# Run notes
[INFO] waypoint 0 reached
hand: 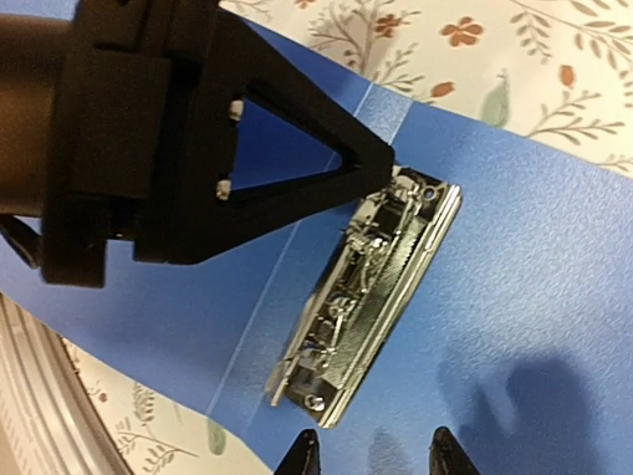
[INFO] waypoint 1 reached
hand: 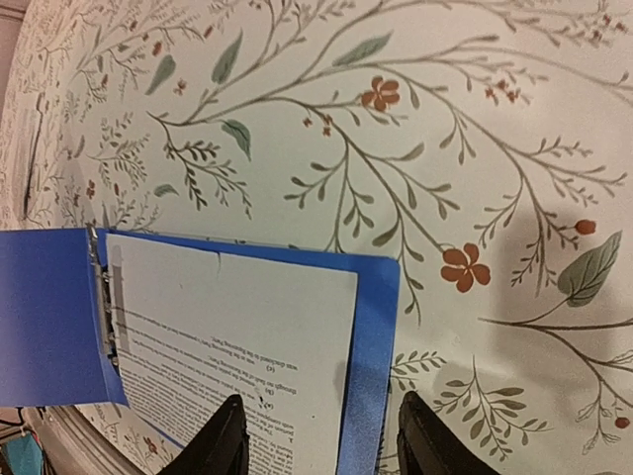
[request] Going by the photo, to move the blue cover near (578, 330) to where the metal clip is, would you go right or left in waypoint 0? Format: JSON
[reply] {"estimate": "left"}
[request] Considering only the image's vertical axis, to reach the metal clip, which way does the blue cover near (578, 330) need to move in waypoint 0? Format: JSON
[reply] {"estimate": "up"}
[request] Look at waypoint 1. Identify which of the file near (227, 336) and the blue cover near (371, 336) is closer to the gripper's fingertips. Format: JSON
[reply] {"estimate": "blue cover"}
